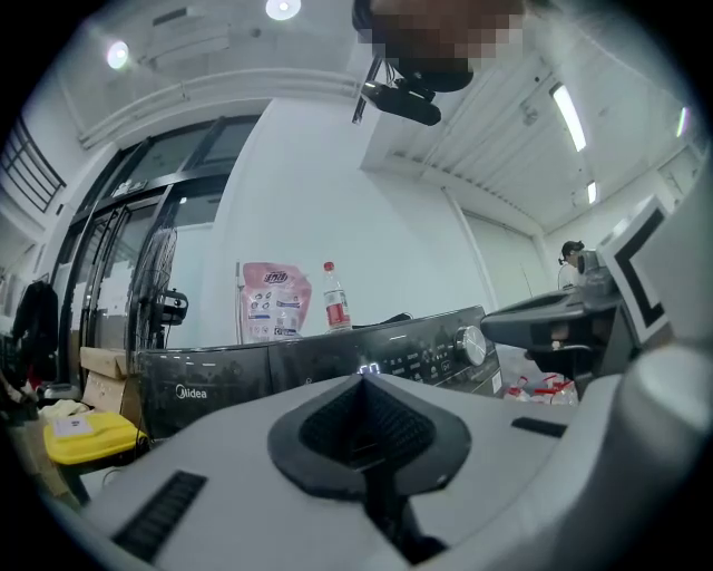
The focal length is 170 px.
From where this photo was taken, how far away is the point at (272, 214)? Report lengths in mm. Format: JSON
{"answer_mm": 1019}
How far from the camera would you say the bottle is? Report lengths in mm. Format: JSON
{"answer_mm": 458}
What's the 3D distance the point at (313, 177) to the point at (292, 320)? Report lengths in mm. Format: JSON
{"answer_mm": 1284}
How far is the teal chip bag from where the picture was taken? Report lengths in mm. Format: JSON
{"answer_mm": null}
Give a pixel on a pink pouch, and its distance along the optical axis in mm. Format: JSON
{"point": [273, 299], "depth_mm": 446}
